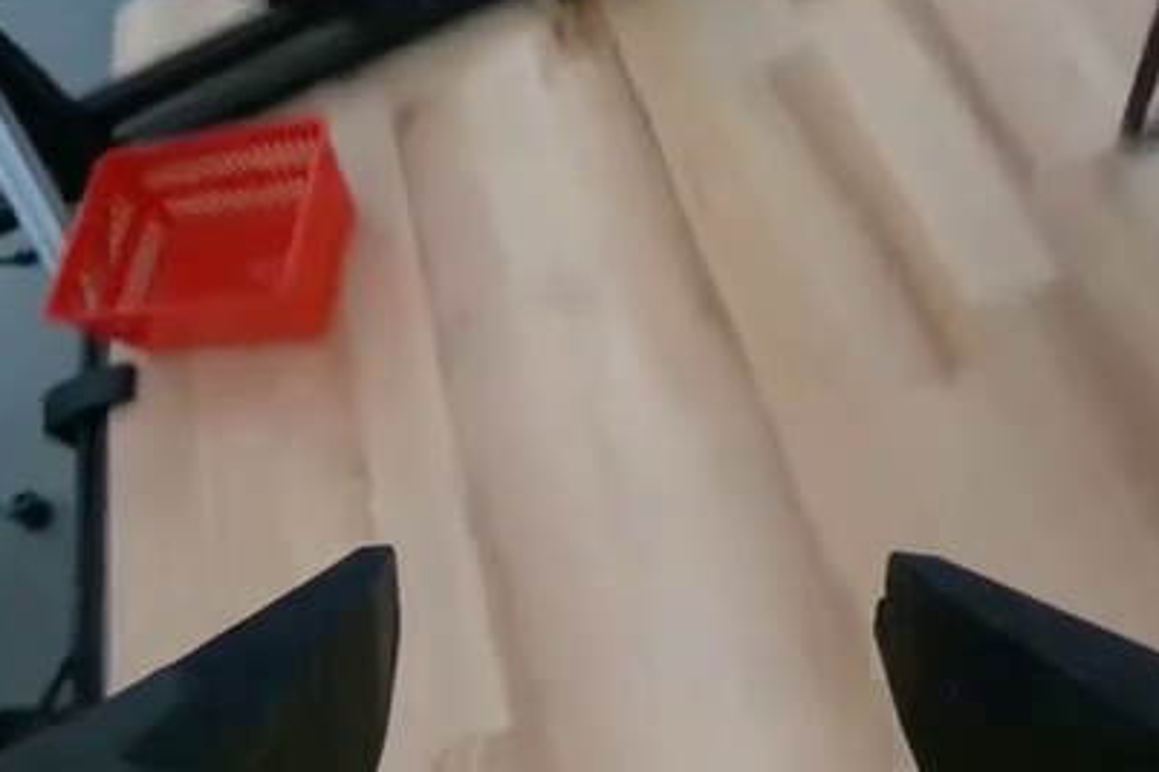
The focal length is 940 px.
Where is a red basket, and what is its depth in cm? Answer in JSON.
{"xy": [209, 235], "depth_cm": 55.6}
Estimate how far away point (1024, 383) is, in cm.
37.6
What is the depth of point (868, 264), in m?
0.421
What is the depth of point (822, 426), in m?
0.394
